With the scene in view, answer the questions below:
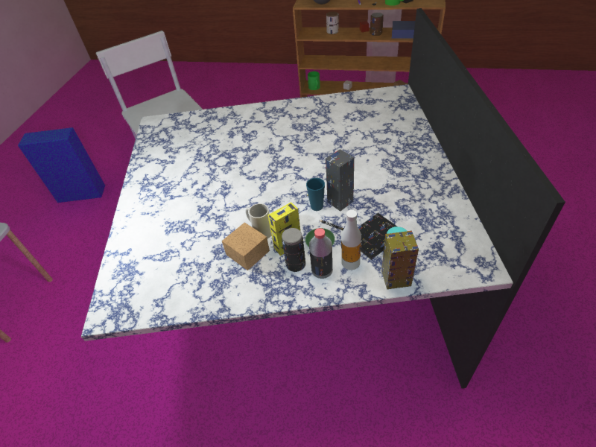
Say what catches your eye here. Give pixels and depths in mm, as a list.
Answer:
- cup [316, 194]: 1490 mm
- box [246, 246]: 1376 mm
- bottle [321, 255]: 1270 mm

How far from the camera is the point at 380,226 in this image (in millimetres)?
1448

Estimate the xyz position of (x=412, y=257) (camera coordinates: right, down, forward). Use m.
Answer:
(0.322, 0.095, 1.204)

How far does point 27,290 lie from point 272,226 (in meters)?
1.85

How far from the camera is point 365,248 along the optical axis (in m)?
1.39

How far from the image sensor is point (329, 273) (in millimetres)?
1355

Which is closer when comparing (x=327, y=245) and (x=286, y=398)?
(x=327, y=245)

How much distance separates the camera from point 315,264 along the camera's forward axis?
1315 millimetres

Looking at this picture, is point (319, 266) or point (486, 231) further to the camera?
point (486, 231)

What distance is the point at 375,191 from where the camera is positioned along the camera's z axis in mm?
1607

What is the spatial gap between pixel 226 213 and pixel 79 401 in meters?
1.20

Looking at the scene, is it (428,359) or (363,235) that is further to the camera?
(428,359)

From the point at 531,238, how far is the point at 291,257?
67.6cm

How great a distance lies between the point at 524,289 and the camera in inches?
85.73

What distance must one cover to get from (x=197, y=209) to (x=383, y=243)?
70.3 cm

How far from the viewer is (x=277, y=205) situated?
159.9 centimetres

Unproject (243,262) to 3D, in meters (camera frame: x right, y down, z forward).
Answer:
(-0.177, 0.127, 1.385)

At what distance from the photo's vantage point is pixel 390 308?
216.8 centimetres
